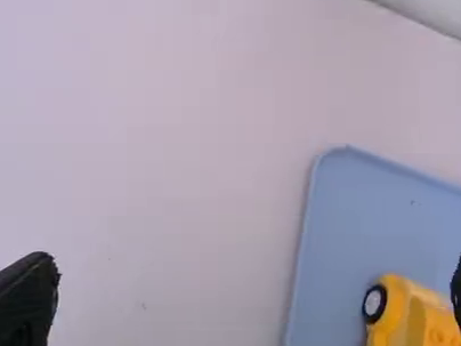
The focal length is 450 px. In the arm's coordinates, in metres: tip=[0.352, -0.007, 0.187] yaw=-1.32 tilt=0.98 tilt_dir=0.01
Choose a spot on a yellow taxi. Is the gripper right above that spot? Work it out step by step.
Yellow taxi: at (409, 335)
Spot straight below the gripper: (142, 322)
Offset right in the image ≈ 0.165 m
Offset up in the image ≈ -0.007 m
Image right, in the arm's axes = (cos(yaw), sin(yaw)) = (cos(-1.32), sin(-1.32)) = (0.248, -0.969)
Image up, in the arm's axes = (-sin(yaw), cos(yaw)) = (0.969, 0.248)
Move = offset right × image right + offset up × image up = 0.165 × (0.248, -0.969) + (-0.007) × (0.969, 0.248) = (0.034, -0.162) m
New position = tip + move = (0.352, -0.007) + (0.034, -0.162) = (0.386, -0.169) m
Distance to move = √(0.034² + (-0.162)²) = 0.166 m
Lined up (within 0.02 m)? 0.166 ≥ 0.02, so no
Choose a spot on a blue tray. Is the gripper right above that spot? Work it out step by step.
Blue tray: at (346, 215)
Spot straight below the gripper: (142, 322)
Offset right in the image ≈ 0.154 m
Offset up in the image ≈ 0.081 m
Image right, in the arm's axes = (cos(yaw), sin(yaw)) = (cos(-1.32), sin(-1.32)) = (0.248, -0.969)
Image up, in the arm's axes = (-sin(yaw), cos(yaw)) = (0.969, 0.248)
Move = offset right × image right + offset up × image up = 0.154 × (0.248, -0.969) + 0.081 × (0.969, 0.248) = (0.117, -0.129) m
New position = tip + move = (0.352, -0.007) + (0.117, -0.129) = (0.469, -0.136) m
Distance to move = √(0.117² + (-0.129)²) = 0.174 m
Lined up (within 0.02 m)? 0.174 ≥ 0.02, so no
